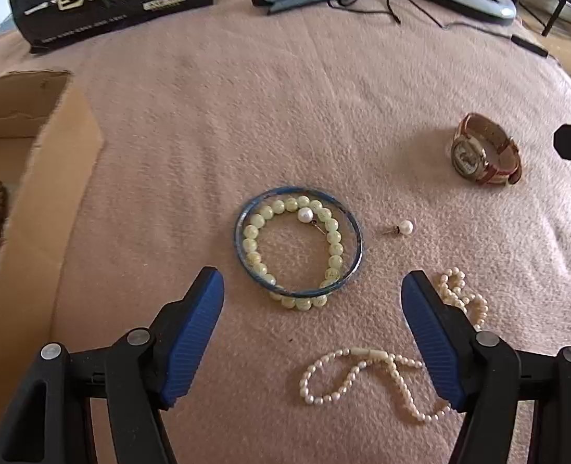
Which one is closer to the lens, pixel 499,100 or pixel 135,189, in this image?

pixel 135,189

Camera distance of pixel 463,28?

30.3cm

What distance separates pixel 420,299 from the camera?

9.3cm

In this picture, how far from the camera is pixel 79,186?

17.1cm

